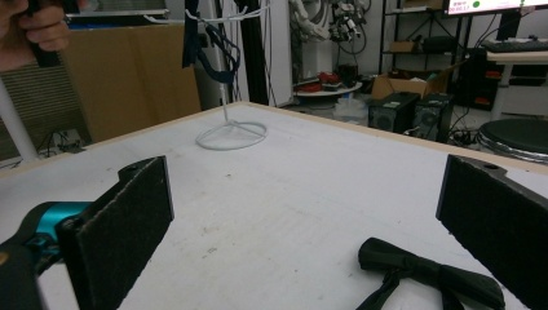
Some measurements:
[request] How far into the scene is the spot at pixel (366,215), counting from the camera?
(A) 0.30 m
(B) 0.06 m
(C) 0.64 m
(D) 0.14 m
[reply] A
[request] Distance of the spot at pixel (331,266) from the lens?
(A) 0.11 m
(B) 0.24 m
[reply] B
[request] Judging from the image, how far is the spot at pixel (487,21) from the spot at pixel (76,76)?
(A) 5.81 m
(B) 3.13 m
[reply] B
